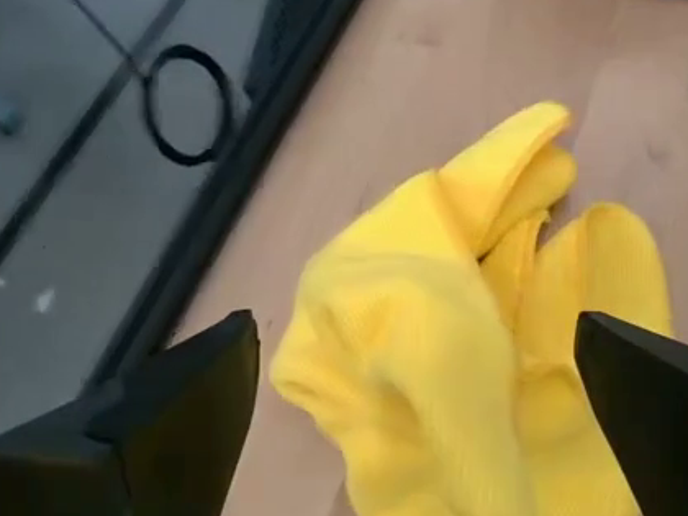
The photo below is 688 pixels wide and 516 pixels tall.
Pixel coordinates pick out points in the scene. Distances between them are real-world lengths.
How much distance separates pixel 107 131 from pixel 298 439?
162.3cm

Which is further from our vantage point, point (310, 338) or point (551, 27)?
point (551, 27)

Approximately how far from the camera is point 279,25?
346 millimetres

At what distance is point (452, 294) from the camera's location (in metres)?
0.170

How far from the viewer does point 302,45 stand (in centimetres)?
32.4

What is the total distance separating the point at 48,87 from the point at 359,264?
196.0 cm

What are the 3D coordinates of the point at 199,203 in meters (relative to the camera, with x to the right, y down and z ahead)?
(-0.081, -0.030, 0.303)

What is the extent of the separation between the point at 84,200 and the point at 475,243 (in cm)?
153.9

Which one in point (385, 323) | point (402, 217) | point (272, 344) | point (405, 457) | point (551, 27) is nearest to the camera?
point (385, 323)

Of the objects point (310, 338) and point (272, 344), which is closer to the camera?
point (310, 338)

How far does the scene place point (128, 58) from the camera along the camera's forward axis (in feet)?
5.779

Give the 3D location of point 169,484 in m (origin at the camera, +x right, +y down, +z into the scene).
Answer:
(-0.023, 0.030, 0.072)

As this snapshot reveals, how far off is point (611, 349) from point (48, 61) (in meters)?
2.162

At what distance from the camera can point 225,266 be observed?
29.6cm

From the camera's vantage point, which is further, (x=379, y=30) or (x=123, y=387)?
(x=379, y=30)

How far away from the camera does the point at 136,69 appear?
1.722m

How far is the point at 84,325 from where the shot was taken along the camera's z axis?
1365 millimetres

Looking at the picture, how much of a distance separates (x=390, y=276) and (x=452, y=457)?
6.1 centimetres

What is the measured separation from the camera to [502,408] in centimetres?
14.8

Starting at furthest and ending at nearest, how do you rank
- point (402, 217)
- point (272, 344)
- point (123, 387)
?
point (272, 344) → point (402, 217) → point (123, 387)

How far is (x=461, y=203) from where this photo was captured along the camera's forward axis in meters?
0.234

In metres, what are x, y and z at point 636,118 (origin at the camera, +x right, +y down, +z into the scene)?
(0.155, -0.074, 0.271)

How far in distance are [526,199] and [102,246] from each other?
55.86 inches
